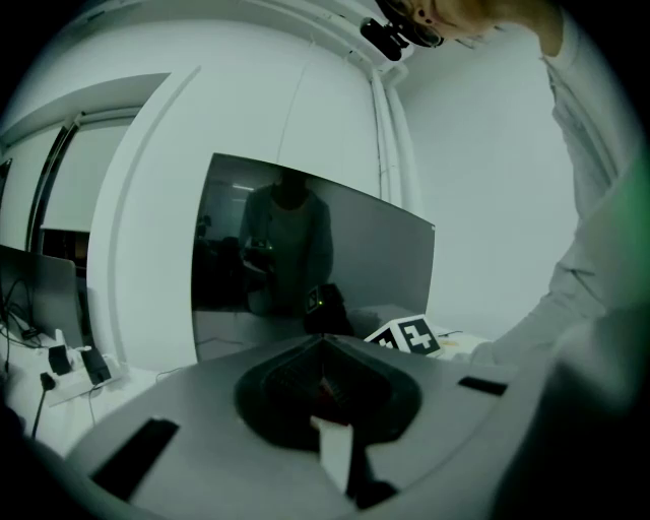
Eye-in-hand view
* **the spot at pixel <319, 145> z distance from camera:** 55.4 centimeters
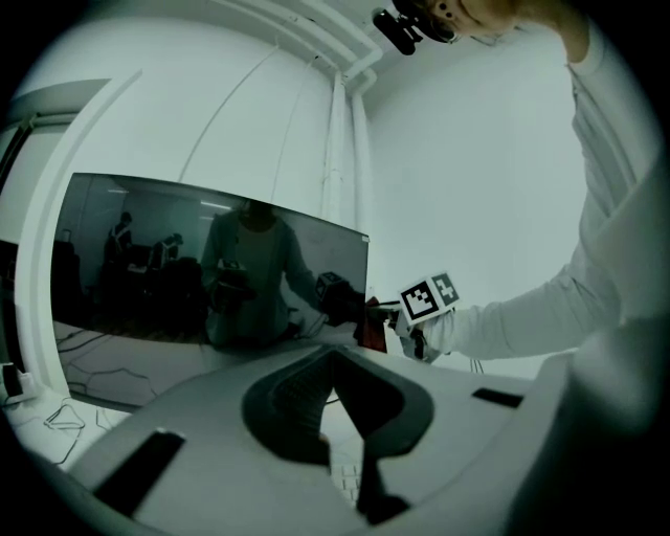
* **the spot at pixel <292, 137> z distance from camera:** 57.8 centimeters
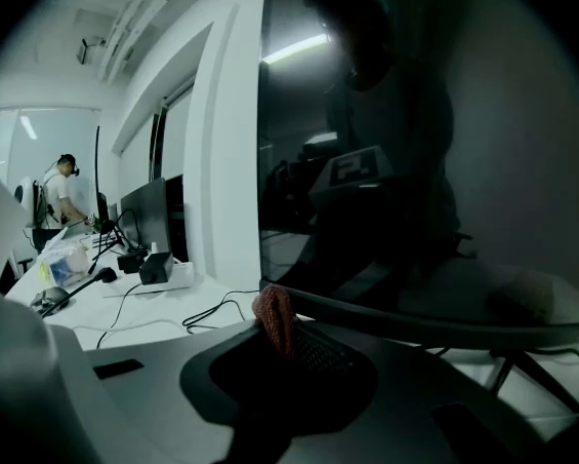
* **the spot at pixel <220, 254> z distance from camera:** 42.5 centimeters
